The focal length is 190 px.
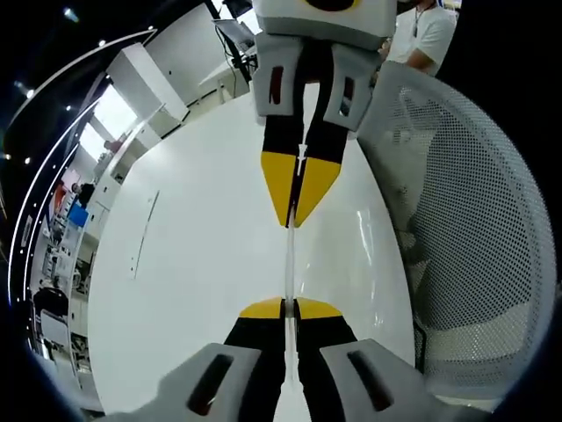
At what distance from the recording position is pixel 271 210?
0.307 meters

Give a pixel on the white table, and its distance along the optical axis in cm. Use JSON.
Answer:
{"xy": [193, 265], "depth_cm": 30.5}

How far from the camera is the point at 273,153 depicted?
11.5 cm

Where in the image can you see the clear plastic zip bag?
(290, 265)

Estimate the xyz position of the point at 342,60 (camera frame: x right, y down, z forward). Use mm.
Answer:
(35, -94, 83)

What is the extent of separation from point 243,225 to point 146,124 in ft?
11.199

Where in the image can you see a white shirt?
(430, 35)

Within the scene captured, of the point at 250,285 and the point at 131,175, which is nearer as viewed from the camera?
the point at 250,285

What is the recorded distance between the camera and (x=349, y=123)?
0.336ft

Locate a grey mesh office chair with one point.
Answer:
(465, 220)

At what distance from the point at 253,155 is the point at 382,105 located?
29.1 centimetres

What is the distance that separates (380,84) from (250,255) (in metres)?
0.350

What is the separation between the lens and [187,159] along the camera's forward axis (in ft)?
1.765

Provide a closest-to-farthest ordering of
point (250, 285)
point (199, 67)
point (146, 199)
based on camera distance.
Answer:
1. point (250, 285)
2. point (146, 199)
3. point (199, 67)

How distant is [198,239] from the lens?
13.08 inches

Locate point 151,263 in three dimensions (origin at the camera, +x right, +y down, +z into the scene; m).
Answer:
(-0.329, 0.124, 0.352)

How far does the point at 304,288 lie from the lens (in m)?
0.226

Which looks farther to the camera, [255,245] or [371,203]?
[255,245]

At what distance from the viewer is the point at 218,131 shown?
0.557m

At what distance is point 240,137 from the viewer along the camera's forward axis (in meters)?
0.474
